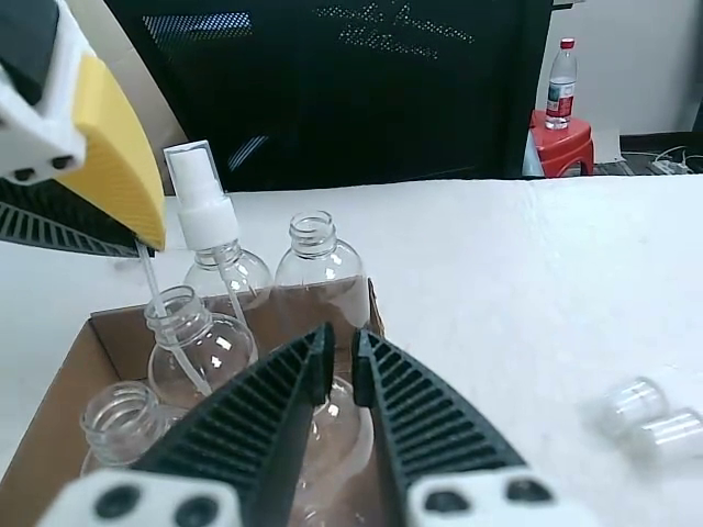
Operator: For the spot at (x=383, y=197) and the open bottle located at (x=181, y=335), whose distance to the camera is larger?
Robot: the spot at (x=383, y=197)
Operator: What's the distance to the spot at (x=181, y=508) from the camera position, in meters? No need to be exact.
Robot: about 0.07 meters
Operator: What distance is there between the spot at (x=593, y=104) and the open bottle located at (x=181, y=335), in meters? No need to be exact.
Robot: about 2.33 meters
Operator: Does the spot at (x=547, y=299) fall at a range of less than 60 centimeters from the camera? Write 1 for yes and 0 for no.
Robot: 1
